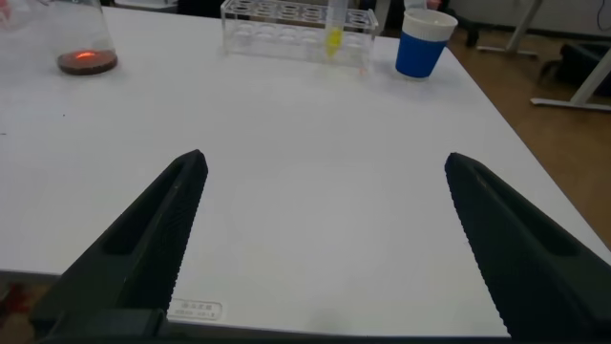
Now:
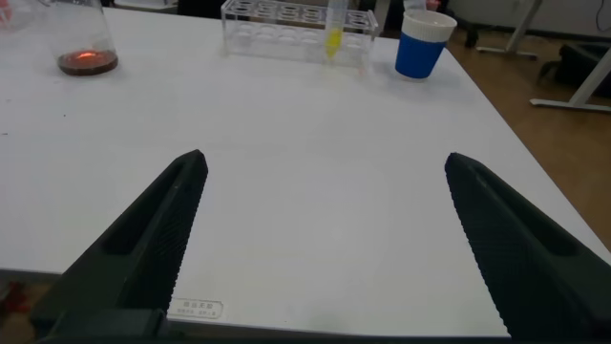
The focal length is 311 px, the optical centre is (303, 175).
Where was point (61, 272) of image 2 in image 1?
[60, 273]
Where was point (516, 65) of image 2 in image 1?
[517, 64]
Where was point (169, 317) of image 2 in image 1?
[168, 318]
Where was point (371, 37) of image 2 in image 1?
[372, 36]
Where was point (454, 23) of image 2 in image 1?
[455, 22]
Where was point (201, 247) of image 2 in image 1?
[201, 248]
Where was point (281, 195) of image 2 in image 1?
[281, 195]
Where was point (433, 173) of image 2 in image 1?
[434, 173]
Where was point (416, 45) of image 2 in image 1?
[417, 44]
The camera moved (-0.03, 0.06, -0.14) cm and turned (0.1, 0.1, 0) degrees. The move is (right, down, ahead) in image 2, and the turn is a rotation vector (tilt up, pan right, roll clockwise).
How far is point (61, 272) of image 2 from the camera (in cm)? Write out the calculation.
Same point in image 1: (60, 273)
Lens distortion: small
Corrected for the turn = (60, 273) rotated by (-0.1, -0.1, 0) degrees = (59, 274)
Parallax in x = 59 - 61 = -2 px, too small to triangulate
Depth ≈ 22.3 cm
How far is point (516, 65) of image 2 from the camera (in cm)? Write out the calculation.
Same point in image 1: (517, 64)
Lens distortion: small
Corrected for the turn = (517, 64) rotated by (-0.1, -0.1, 0) degrees = (516, 65)
Parallax in x = 516 - 516 = 0 px, too small to triangulate
Depth ≈ 252.0 cm
